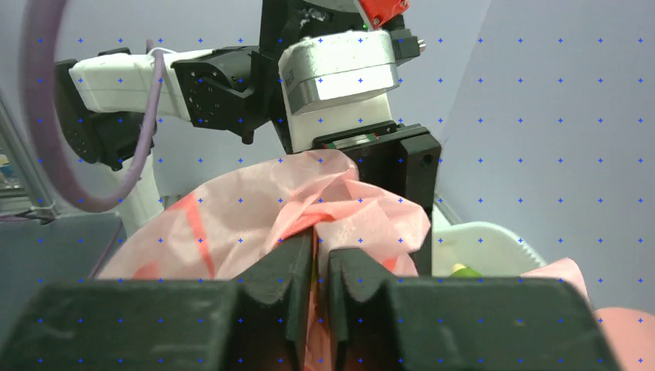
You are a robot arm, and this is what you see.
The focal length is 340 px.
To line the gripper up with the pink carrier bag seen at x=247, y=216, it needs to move 0.030m left.
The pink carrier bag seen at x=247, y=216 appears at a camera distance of 0.142m.
